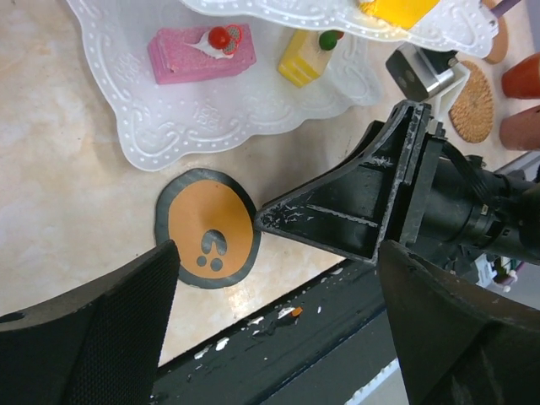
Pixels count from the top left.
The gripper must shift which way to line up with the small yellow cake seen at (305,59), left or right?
right
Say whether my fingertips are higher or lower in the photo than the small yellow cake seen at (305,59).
lower
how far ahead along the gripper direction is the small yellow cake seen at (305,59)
18.8 cm
